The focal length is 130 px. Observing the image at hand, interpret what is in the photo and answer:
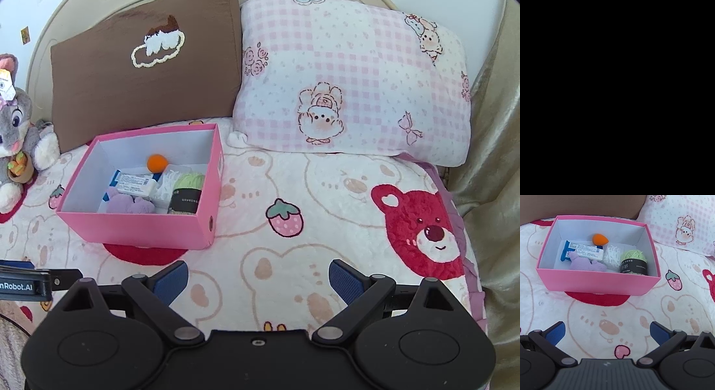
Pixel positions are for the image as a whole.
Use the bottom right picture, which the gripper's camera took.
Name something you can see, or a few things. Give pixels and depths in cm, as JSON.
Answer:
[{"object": "box", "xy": [598, 284], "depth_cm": 30.8}]

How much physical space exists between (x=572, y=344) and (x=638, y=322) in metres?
0.175

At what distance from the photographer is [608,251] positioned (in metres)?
0.388

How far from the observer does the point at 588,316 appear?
31.8 centimetres

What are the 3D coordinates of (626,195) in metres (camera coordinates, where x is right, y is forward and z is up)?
(0.043, 0.409, 0.374)

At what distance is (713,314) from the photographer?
400mm

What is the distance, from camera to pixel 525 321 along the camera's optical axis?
0.888 ft

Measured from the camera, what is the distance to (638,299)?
0.368m

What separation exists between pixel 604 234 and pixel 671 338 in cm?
40.1

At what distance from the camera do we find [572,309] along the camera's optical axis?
316 millimetres

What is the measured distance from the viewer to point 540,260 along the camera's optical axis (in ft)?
0.820

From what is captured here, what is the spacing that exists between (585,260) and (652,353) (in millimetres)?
319

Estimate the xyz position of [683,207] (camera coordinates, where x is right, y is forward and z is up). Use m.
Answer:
(0.275, 0.403, 0.338)

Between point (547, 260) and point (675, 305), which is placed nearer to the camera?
point (547, 260)

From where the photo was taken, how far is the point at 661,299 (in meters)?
0.383

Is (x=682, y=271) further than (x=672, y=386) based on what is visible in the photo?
Yes

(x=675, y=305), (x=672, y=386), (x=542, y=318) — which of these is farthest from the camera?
(x=675, y=305)

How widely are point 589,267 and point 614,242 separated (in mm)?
163
